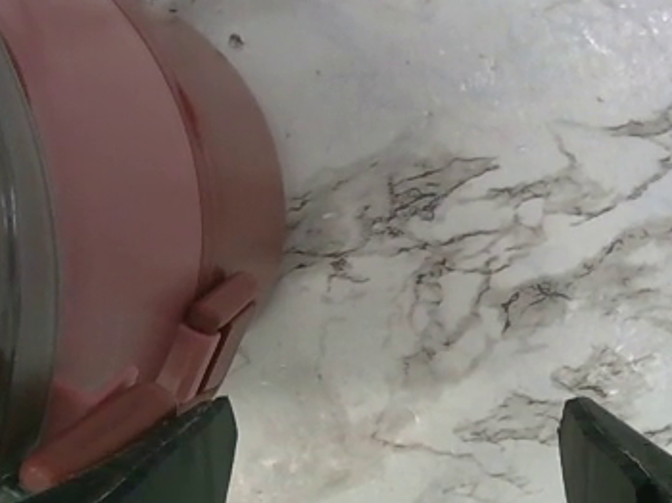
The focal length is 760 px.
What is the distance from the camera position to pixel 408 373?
0.913 feet

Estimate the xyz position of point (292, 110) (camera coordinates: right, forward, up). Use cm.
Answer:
(-1.5, 27.8, 5.0)

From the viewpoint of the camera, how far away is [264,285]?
0.868ft

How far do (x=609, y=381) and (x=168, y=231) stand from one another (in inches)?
6.84

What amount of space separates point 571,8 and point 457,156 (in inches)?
2.45

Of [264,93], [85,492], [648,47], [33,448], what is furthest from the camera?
[264,93]

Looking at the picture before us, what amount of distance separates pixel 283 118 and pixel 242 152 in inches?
2.14

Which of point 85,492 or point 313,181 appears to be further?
point 313,181

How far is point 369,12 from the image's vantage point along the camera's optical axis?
0.270 m

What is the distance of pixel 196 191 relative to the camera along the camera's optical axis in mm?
185

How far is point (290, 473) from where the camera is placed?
291 millimetres

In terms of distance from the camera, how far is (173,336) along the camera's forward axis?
0.171 m

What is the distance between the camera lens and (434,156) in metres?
0.269

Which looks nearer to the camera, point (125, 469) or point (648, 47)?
point (125, 469)

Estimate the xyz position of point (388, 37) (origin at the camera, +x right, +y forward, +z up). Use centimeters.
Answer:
(1.9, 26.9, 7.4)

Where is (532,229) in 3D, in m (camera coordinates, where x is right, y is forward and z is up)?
(0.070, 0.264, 0.008)

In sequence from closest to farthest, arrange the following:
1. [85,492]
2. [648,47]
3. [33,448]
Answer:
[85,492], [33,448], [648,47]

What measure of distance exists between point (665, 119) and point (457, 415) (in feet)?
0.422

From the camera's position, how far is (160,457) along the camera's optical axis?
4.44 inches

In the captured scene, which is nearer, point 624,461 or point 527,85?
point 624,461

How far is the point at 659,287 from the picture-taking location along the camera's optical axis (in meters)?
0.257

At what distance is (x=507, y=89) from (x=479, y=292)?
0.072 meters

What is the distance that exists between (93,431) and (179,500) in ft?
0.060
